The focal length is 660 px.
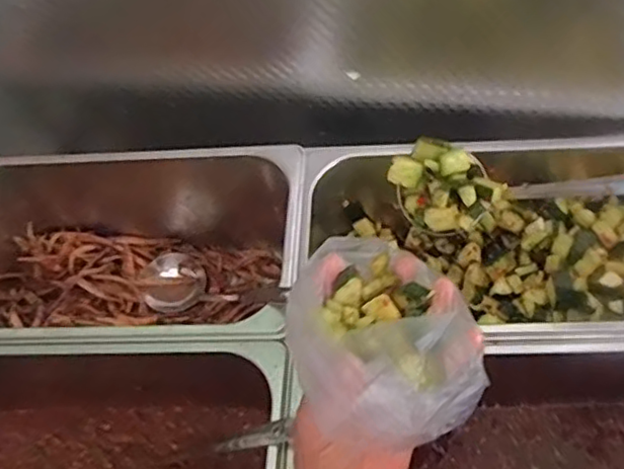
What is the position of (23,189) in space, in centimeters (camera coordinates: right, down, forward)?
(-29.1, -4.7, 70.6)

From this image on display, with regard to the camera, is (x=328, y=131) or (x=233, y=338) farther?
(x=328, y=131)

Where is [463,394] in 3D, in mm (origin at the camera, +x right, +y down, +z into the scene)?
(87, 91, 371)

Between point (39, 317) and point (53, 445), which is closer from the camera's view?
point (53, 445)

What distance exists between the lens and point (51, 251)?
2.239 feet

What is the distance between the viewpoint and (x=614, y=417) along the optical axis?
0.508m

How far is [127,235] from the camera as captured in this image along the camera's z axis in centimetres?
69.3

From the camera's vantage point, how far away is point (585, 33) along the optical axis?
1.952ft

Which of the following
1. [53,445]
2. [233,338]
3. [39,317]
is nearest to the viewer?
[233,338]

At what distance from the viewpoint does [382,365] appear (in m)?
0.369

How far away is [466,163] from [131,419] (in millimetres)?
369

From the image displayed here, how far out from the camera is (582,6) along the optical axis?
23.09 inches

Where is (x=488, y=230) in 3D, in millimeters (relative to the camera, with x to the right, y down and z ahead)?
(163, -4, 591)

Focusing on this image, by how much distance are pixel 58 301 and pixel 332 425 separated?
0.402 metres

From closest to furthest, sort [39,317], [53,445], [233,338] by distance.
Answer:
[233,338] → [53,445] → [39,317]

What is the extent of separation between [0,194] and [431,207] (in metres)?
0.459

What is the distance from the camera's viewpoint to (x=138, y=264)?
0.687 m

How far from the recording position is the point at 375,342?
0.408 m

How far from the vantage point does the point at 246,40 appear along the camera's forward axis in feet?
2.317

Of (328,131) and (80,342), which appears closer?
(80,342)

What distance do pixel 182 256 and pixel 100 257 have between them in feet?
0.258

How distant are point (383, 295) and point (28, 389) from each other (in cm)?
34.9
